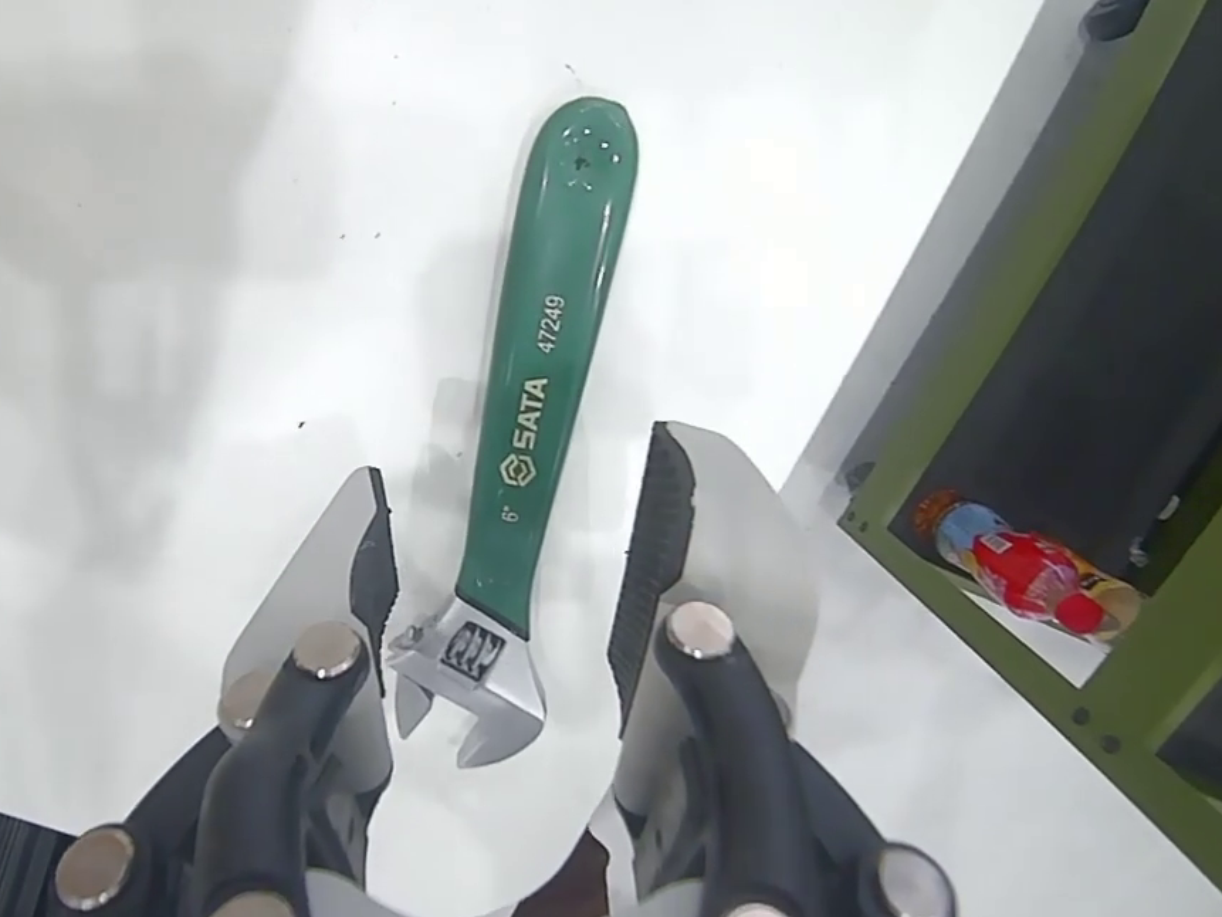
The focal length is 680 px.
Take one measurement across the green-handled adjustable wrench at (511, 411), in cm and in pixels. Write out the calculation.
Physical size ~ 13.3 cm
Opposite edges: (461, 707), (563, 106)
Apparent size = sqrt((563 - 461)**2 + (707 - 106)**2) = 610 px
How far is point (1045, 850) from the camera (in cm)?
107.2
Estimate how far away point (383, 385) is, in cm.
15.2
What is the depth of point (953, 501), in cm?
67.0
